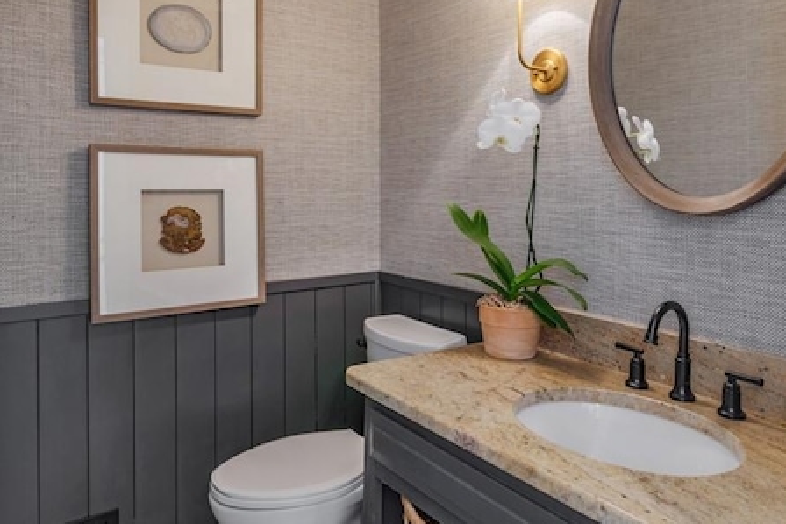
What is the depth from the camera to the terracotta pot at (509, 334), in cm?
151.7
